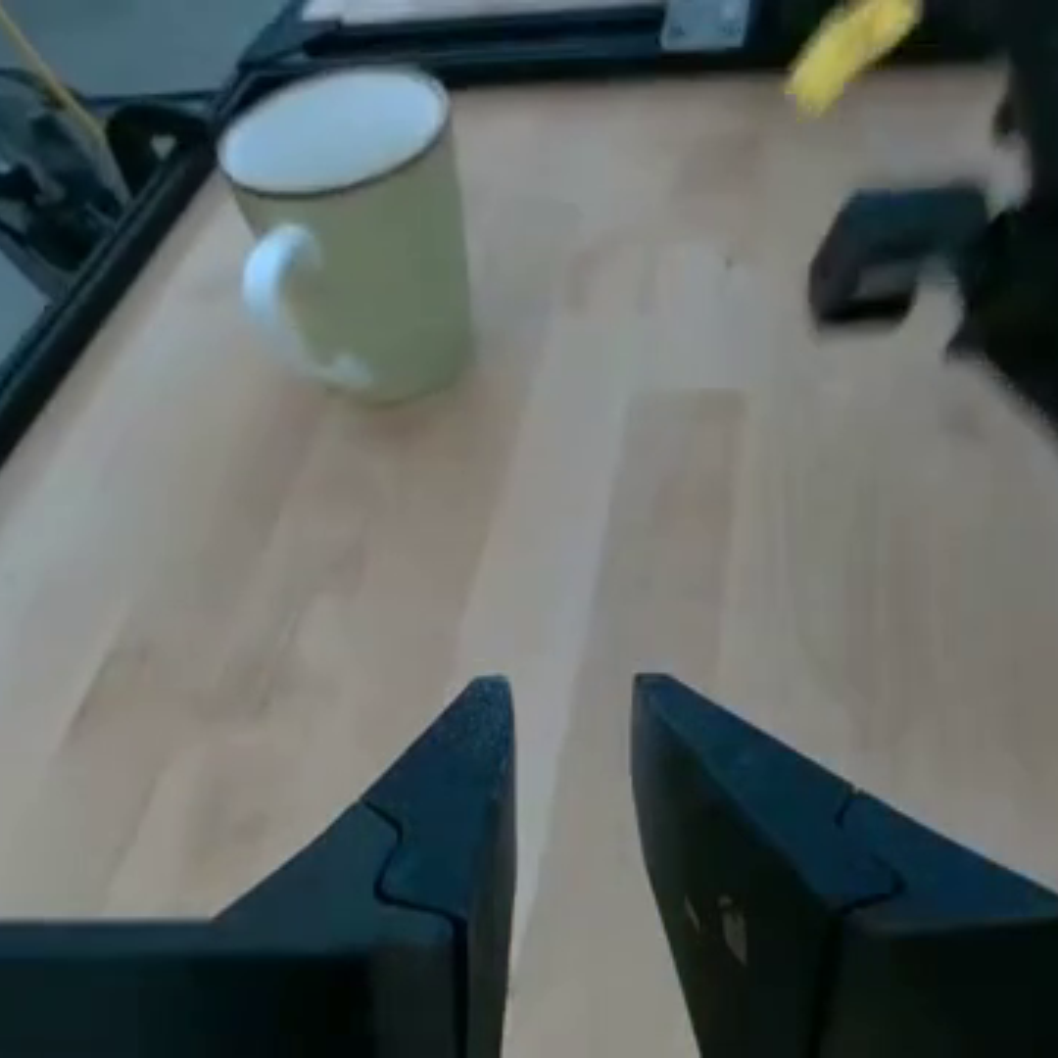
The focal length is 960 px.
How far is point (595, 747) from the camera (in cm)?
31.8
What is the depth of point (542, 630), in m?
0.352
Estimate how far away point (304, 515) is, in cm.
40.9
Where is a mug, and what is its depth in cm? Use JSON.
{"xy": [339, 148], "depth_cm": 36.9}
